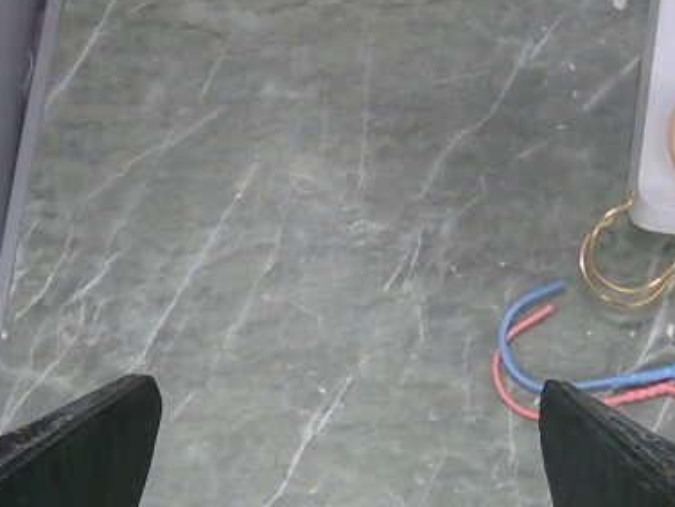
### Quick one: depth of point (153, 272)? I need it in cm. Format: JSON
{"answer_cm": 40.2}

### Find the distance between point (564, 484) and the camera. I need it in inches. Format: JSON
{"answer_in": 5.2}

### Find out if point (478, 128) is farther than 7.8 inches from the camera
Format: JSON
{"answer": true}

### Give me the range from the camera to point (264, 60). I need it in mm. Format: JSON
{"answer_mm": 419}

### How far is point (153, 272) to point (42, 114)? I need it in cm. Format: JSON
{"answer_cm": 11.8}

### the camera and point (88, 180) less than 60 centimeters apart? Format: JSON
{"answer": true}

